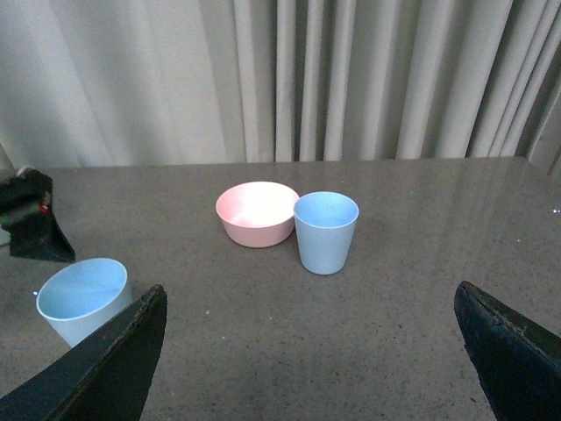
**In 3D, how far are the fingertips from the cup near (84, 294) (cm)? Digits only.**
33.9

